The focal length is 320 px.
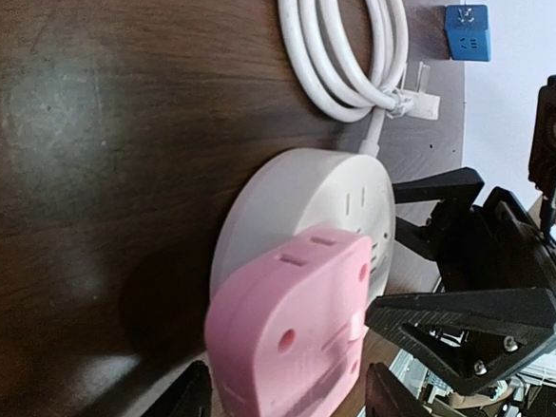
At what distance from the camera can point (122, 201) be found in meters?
0.076

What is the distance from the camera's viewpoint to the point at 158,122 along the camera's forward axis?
0.081 meters

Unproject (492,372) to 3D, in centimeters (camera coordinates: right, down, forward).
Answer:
(9.5, 7.3, 10.7)

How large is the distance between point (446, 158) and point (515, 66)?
30.7 cm

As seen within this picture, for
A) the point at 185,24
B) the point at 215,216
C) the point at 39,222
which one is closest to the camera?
the point at 39,222

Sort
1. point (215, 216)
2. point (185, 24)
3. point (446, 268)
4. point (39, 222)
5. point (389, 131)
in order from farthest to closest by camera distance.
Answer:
point (389, 131), point (446, 268), point (215, 216), point (185, 24), point (39, 222)

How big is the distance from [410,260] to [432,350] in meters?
0.208

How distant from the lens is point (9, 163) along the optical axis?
52 millimetres

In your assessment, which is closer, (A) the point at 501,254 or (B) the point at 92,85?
(B) the point at 92,85

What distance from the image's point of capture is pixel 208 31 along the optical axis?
0.086 m

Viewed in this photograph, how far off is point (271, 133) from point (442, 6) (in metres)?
0.384

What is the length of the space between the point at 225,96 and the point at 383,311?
9.5 centimetres

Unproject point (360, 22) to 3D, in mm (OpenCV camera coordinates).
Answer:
(47, -107, 158)

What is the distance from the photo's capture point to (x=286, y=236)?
9.1 centimetres

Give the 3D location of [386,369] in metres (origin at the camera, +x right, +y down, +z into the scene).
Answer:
(0.032, 0.048, 0.083)

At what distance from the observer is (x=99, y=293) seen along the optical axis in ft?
0.242

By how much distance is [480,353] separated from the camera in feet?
0.374

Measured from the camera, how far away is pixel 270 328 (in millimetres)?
60

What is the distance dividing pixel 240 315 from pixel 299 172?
0.055 metres

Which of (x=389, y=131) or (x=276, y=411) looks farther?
(x=389, y=131)

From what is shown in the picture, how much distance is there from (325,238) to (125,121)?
0.060 meters

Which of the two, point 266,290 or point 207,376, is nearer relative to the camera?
point 266,290

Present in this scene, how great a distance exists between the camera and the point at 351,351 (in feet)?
0.313
